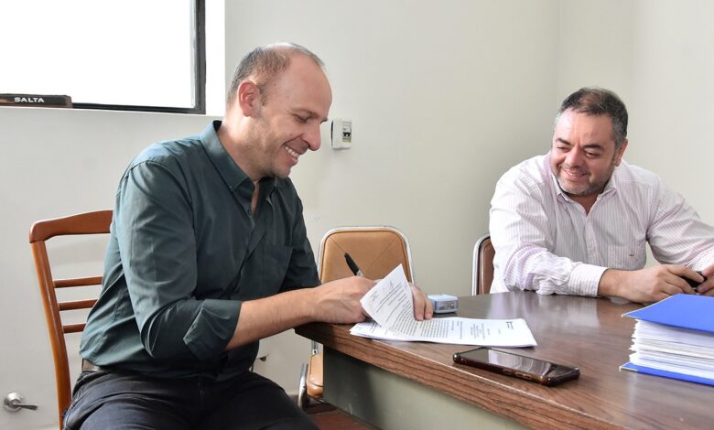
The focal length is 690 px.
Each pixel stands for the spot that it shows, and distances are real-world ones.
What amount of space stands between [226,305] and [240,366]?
0.32m

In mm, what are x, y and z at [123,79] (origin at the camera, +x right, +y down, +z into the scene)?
(-944, -549, 2770)

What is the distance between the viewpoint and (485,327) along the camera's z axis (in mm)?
1366

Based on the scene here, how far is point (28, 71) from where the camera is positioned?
2.57 m

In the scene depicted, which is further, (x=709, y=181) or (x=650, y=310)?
(x=709, y=181)

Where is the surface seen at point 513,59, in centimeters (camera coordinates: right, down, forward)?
(87, -86, 381)

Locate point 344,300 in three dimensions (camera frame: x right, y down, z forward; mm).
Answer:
(-25, 170, 1365)

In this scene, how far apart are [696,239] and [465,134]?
5.20 feet

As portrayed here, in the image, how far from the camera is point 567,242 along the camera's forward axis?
7.35ft

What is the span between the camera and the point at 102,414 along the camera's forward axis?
1325 mm

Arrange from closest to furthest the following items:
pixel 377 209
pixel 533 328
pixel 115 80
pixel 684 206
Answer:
pixel 533 328
pixel 684 206
pixel 115 80
pixel 377 209

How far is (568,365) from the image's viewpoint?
1111 mm

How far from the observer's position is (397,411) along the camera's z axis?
126 cm

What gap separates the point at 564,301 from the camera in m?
1.78

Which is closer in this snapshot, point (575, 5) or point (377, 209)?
point (377, 209)

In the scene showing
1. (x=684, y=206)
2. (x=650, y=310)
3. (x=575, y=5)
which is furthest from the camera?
(x=575, y=5)

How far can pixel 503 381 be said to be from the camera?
3.31 ft

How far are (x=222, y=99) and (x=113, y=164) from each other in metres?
0.58

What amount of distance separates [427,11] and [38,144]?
193 cm

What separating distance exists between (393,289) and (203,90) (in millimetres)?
1777

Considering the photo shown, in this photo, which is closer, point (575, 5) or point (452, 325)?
point (452, 325)

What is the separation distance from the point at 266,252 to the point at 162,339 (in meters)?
0.40

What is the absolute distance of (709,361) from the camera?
3.37 ft
